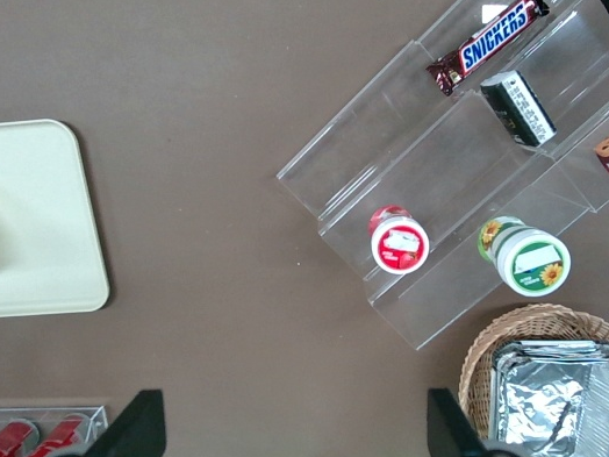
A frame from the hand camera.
<question>Find the distance between point (x=50, y=159) and point (x=328, y=151). Report lengths in centimetres. Return JSON.</question>
<answer>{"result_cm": 35.3}</answer>
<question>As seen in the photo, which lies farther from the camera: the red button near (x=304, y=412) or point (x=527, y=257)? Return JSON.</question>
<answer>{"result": null}</answer>
